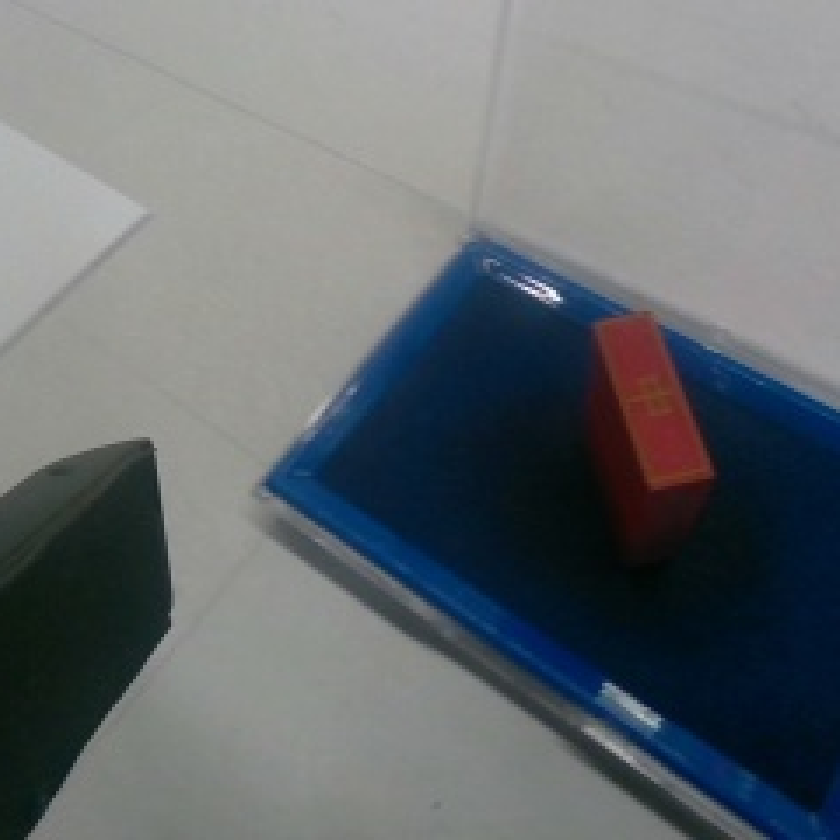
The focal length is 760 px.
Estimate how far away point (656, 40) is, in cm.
24.5
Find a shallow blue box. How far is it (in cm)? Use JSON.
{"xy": [736, 663], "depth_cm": 14.3}
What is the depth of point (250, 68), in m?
0.262
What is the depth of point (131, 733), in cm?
16.4
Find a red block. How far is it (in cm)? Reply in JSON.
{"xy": [656, 470], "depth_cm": 11.9}
